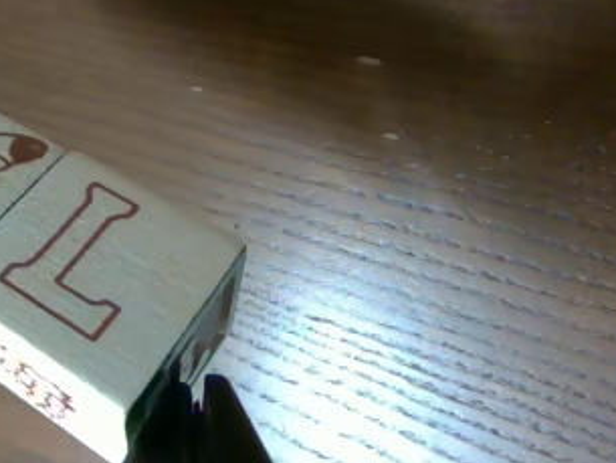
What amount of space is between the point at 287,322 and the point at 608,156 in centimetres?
7.9

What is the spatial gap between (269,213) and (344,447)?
0.061 m

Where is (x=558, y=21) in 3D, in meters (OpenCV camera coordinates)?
(0.049, -0.042, 0.139)

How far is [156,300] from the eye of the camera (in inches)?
3.20

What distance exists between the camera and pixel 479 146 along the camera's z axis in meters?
0.148

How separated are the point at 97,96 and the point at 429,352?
0.108 meters

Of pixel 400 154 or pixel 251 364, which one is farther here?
pixel 251 364

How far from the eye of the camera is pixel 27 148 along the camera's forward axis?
3.57 inches

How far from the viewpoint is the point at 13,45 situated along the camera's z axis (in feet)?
0.593

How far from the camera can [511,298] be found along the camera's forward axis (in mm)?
152

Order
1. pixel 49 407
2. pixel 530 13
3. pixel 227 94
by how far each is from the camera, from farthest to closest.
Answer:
1. pixel 227 94
2. pixel 530 13
3. pixel 49 407

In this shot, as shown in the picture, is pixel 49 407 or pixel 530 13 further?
pixel 530 13

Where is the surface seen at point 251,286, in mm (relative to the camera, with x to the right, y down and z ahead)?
(-15, 14, 171)

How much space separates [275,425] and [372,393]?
0.028 meters

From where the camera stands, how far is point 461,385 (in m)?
0.159

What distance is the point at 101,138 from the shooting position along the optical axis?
0.579 feet

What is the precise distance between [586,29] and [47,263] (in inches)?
4.45

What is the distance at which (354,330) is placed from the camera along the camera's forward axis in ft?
0.539

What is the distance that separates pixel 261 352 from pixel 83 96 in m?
0.086

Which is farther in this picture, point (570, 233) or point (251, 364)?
point (251, 364)

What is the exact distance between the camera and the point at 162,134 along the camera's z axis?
171 mm

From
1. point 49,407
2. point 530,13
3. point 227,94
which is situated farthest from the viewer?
point 227,94

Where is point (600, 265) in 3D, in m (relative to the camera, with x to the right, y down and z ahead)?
(0.057, 0.006, 0.146)
